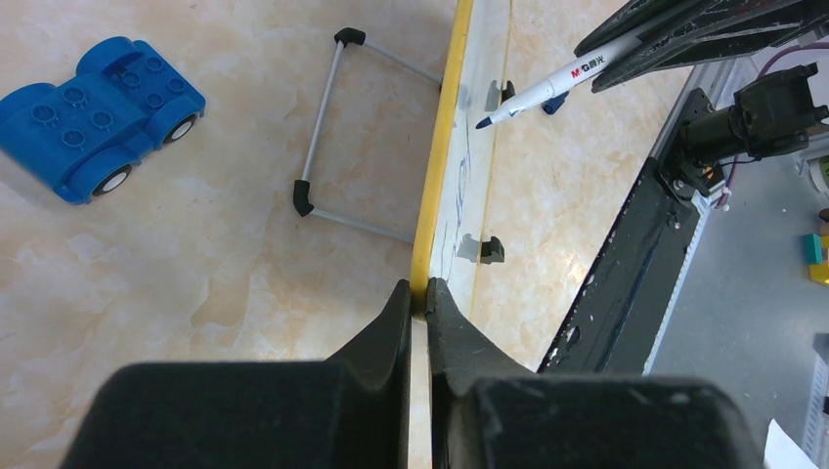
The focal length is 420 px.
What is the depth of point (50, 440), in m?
0.216
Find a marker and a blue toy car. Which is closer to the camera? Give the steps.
Marker: at (589, 65), depth ≈ 17.8 cm
Blue toy car: at (81, 127), depth ≈ 21.3 cm
Depths: 17.8 < 21.3
Closer: marker
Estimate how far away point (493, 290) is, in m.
0.377
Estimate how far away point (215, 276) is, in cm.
26.6
